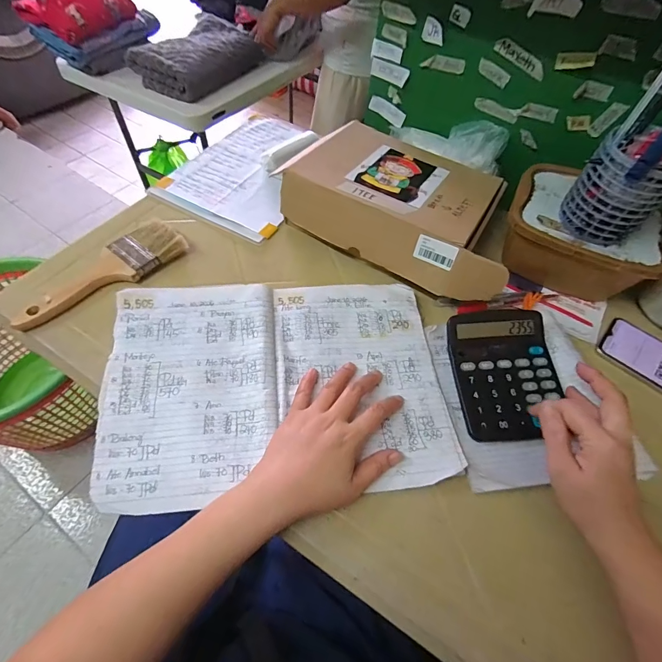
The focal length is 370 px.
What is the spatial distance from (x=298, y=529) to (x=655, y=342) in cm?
49.4

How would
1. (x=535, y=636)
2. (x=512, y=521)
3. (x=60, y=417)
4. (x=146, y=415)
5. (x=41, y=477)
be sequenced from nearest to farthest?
(x=535, y=636)
(x=512, y=521)
(x=146, y=415)
(x=60, y=417)
(x=41, y=477)

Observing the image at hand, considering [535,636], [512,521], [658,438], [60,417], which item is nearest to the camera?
[535,636]

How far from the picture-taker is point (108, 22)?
1.008 meters

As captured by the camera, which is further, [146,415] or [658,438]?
[658,438]

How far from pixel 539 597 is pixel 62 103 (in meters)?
2.847

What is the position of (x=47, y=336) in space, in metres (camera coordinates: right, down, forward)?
(-0.333, 0.006, 0.437)

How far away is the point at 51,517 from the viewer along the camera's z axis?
0.921 metres

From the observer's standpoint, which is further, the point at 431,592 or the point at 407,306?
the point at 407,306

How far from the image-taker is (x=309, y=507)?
32.6cm

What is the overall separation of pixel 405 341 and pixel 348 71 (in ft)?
3.612

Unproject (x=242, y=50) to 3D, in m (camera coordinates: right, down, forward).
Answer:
(-0.255, -0.807, 1.069)

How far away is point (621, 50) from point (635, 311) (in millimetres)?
322

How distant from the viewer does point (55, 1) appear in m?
0.967

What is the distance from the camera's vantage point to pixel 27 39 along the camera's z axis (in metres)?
1.885

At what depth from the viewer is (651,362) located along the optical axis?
0.461 meters

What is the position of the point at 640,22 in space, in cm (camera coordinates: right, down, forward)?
(35.0, -34.8, 42.0)

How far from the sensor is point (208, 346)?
0.431m

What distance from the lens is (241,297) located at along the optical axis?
1.502 ft

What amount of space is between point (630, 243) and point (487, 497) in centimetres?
35.2

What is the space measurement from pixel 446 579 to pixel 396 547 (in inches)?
1.98

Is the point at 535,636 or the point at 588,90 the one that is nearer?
the point at 535,636

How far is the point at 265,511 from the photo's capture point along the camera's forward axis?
0.312m
